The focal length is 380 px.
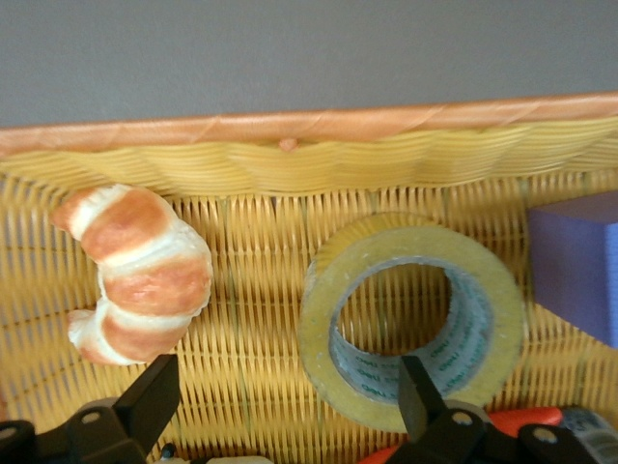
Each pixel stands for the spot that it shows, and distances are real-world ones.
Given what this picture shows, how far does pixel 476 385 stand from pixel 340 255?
0.328 ft

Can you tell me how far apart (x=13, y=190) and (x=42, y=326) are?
7.4cm

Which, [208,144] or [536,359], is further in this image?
[536,359]

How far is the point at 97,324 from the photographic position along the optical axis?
19.6cm

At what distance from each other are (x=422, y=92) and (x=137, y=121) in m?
0.15

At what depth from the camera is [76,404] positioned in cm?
21.9

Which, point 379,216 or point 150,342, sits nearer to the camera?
point 150,342

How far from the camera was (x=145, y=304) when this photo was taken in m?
0.18

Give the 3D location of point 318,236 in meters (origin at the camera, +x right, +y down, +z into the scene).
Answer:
(0.004, 0.000, 0.226)

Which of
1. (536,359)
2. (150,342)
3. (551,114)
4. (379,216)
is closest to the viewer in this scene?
(551,114)

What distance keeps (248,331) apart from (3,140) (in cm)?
15.7

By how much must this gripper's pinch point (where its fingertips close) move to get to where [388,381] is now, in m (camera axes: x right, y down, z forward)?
(0.054, 0.021, 0.049)

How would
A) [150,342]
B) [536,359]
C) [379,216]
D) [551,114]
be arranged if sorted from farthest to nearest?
[536,359]
[379,216]
[150,342]
[551,114]

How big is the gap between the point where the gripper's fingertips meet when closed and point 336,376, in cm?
3.6

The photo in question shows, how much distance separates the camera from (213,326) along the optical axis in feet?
0.77

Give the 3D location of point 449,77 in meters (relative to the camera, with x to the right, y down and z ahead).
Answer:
(0.078, -0.090, 0.212)

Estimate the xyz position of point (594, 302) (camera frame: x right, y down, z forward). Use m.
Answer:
(0.136, 0.032, 0.178)

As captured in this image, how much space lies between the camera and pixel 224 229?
226mm

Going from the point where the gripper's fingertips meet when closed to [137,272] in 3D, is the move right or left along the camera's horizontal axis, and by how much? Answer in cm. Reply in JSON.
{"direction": "left", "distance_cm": 7.3}

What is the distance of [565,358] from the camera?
0.785ft

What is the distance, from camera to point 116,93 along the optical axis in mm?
211

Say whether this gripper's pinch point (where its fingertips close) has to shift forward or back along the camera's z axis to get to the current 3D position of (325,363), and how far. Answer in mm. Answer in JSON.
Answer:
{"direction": "forward", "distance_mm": 25}

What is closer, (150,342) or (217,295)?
(150,342)

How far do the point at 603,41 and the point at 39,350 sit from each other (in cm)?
35.6

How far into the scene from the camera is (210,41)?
207 millimetres

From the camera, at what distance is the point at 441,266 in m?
0.18

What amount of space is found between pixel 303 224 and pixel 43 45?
176 millimetres
